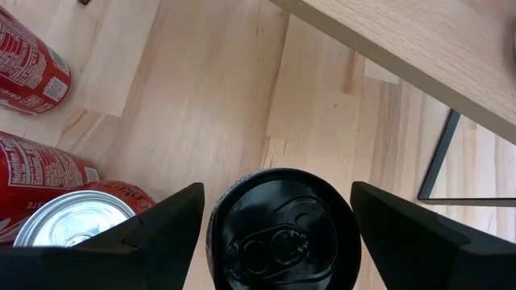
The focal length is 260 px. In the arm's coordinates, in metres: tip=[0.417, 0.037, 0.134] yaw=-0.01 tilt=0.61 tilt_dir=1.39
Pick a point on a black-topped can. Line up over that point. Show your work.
Black-topped can: at (284, 234)
Spot straight below the gripper: (281, 191)
Gap right in the picture ≈ -0.002 m
Gap up in the picture ≈ -0.017 m
Picture right, in the arm's axes = (cos(yaw), sin(yaw)) = (cos(-0.01), sin(-0.01)) = (1.000, -0.010)
Picture up, in the arm's axes = (-sin(yaw), cos(yaw)) = (0.010, 1.000)
Move = gap right · picture right + gap up · picture up = -0.002 · (1.000, -0.010) + (-0.017) · (0.010, 1.000) = (-0.002, -0.017) m
Goal = tip + move = (0.417, 0.037) + (-0.002, -0.017) = (0.415, 0.020) m
Distance to move = √((-0.002)² + (-0.017)²) = 0.017 m
Lined up before the move (within 0.02 m)? 0.017 < 0.02, so yes
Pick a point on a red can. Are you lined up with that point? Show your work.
Red can: at (35, 71)
Spot straight below the gripper: (281, 191)
Gap right in the picture ≈ -0.171 m
Gap up in the picture ≈ 0.095 m
Picture right, in the arm's axes = (cos(yaw), sin(yaw)) = (cos(-0.01), sin(-0.01)) = (1.000, -0.010)
Picture up, in the arm's axes = (-sin(yaw), cos(yaw)) = (0.010, 1.000)
Move = gap right · picture right + gap up · picture up = -0.171 · (1.000, -0.010) + 0.095 · (0.010, 1.000) = (-0.170, 0.097) m
Goal = tip + move = (0.417, 0.037) + (-0.170, 0.097) = (0.247, 0.134) m
Distance to move = √((-0.170)² + 0.097²) = 0.196 m
Lined up (within 0.02 m)? 0.196 ≥ 0.02, so no
